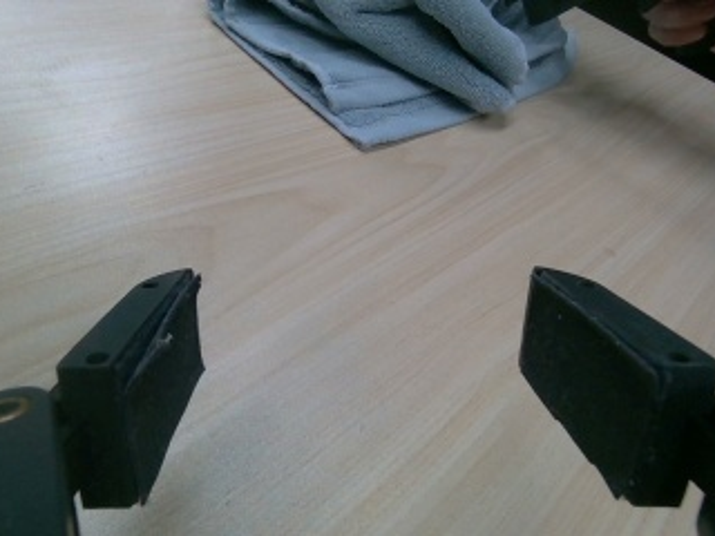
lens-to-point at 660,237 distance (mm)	292
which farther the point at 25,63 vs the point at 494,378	point at 25,63
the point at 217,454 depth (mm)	137
